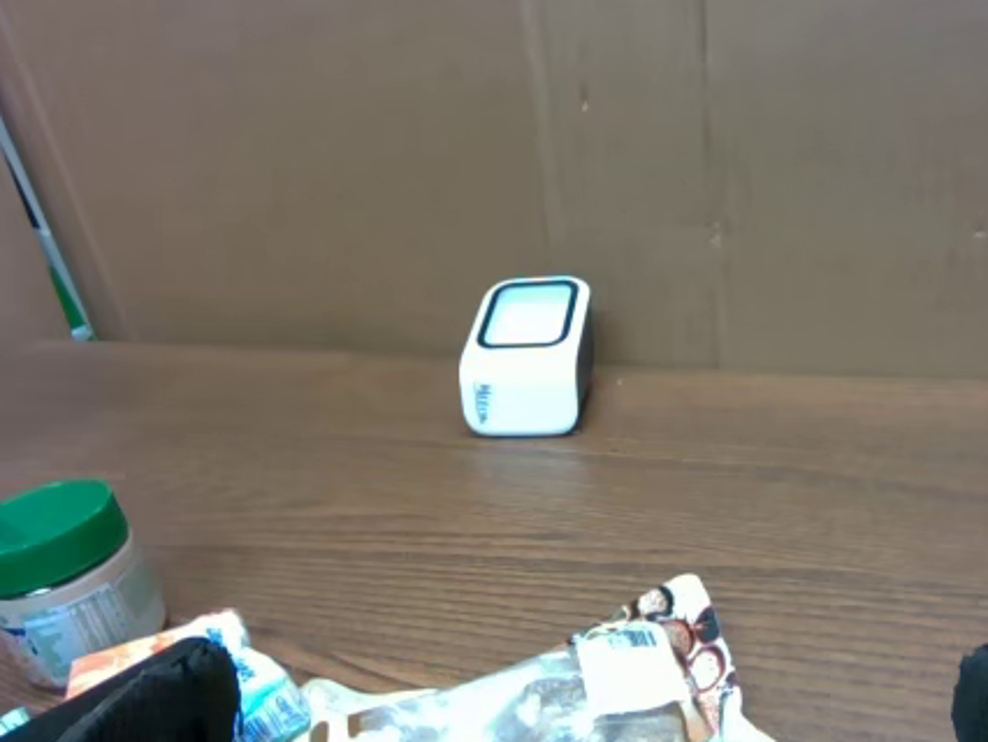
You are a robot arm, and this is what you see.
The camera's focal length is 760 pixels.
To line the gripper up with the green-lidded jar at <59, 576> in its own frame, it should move 251 millimetres left and 144 millimetres down.
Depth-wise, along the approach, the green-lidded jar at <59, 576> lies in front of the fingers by 206 millimetres.
